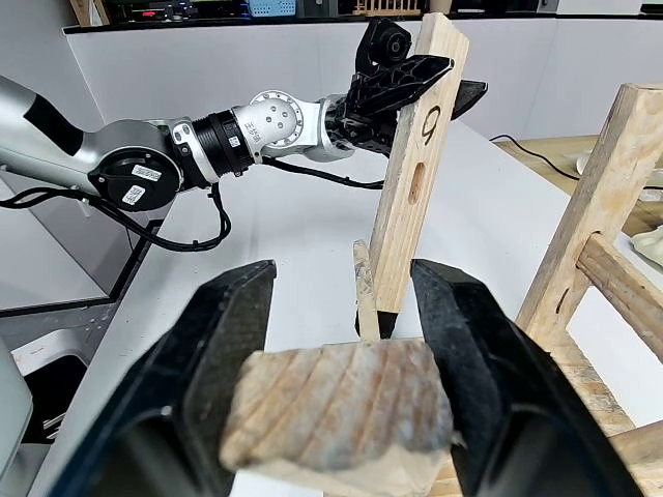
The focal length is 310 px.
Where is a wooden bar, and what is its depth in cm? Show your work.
Pixel: (420, 139)
Opposite edges: (391, 157), (436, 168)
Size in pixels = sqrt((436 - 391)^2 + (168 - 157)^2) = 46 px
Actual size: about 3.4 cm
Distance = focal length * actual size / size in pixels = 310 * 3.4 / 46 = 22.9 cm
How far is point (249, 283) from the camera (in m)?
0.078
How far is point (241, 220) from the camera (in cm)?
55.2
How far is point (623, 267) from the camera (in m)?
0.177
